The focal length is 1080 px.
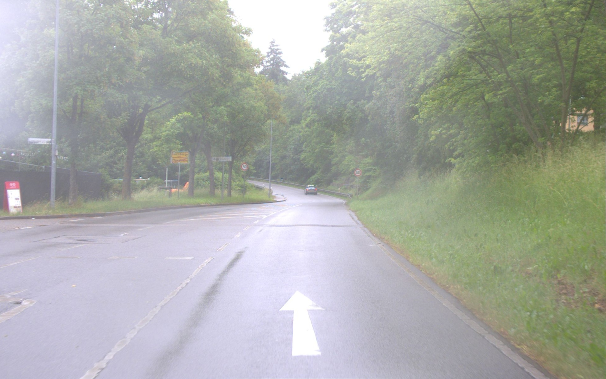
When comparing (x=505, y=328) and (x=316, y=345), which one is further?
(x=505, y=328)

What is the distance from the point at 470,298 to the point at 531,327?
2748mm

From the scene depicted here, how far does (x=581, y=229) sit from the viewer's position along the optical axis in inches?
751

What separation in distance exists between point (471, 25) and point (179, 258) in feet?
59.1

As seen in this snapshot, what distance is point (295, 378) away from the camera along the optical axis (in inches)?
322

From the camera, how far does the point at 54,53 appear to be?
39.8 meters

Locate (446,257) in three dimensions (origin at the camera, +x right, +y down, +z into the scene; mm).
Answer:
(2537, 1241, 18909)

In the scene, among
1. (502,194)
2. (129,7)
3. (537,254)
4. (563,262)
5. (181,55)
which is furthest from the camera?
(181,55)

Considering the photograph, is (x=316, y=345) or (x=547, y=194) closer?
(x=316, y=345)

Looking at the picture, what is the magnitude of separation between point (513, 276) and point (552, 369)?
24.1 ft

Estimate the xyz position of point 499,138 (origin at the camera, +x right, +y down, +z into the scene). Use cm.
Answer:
(671, -158, 3662)

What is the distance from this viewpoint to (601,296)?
1415 cm

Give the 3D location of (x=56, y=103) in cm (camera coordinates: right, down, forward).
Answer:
(-903, -302, 4000)

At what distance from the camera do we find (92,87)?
40957 millimetres

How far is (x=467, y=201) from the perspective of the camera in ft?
115

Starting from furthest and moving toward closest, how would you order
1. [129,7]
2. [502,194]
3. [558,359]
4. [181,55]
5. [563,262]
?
[181,55], [129,7], [502,194], [563,262], [558,359]

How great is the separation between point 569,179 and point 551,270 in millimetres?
6365

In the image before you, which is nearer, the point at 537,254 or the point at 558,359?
the point at 558,359

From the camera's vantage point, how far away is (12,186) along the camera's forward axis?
1872 inches

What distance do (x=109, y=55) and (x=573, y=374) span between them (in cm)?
3595

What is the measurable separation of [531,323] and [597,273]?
5.32 meters

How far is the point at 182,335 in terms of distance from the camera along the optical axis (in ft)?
33.4

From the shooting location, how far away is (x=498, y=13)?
103 feet
